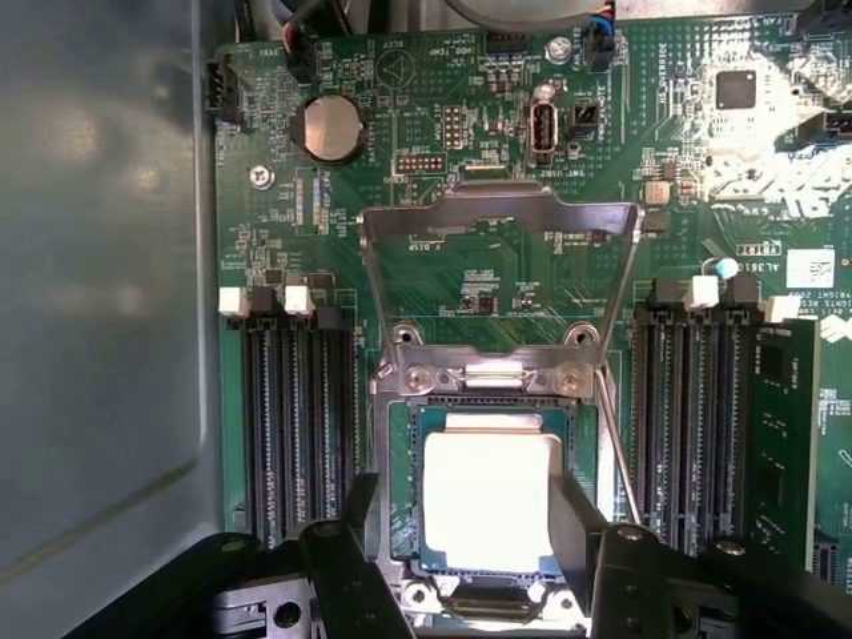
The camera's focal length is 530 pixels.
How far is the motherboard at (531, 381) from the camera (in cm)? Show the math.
True size: about 17.1 cm
Edge pixels: (531, 36), (531, 582)
Size in pixels = 582 - 36 = 546 px
Depth = focal length * true size / size in pixels = 530 * 17.1 / 546 = 16.6 cm
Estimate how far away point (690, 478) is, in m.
0.16
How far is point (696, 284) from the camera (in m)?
0.14
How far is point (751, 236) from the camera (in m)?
0.16
